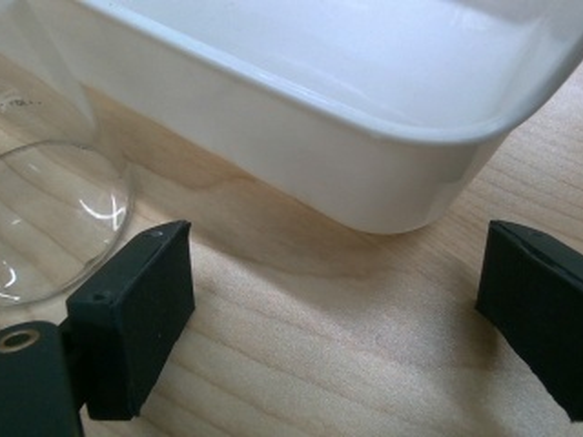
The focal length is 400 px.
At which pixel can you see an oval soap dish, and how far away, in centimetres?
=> I can't spot any oval soap dish.
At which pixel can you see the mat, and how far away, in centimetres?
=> I don't see any mat in this image.
